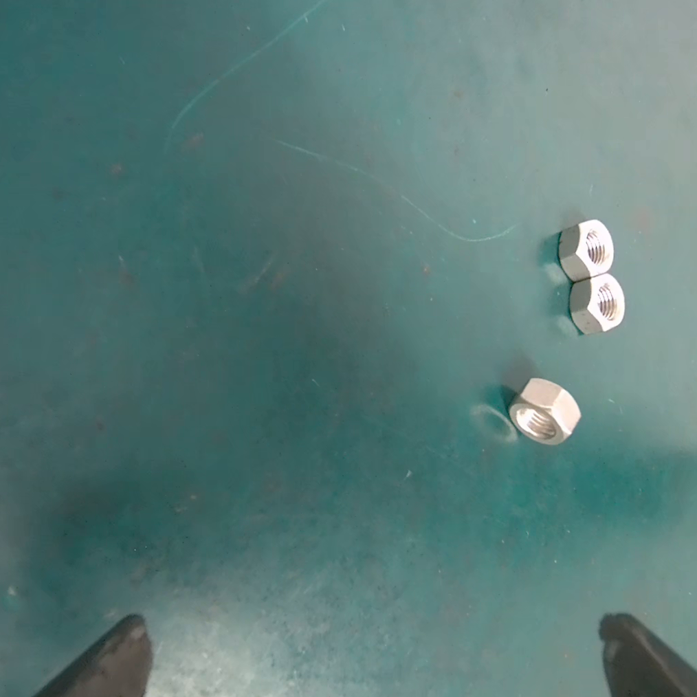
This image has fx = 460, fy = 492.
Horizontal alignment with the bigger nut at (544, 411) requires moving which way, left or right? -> Right
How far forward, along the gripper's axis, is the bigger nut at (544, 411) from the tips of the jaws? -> 90 millimeters
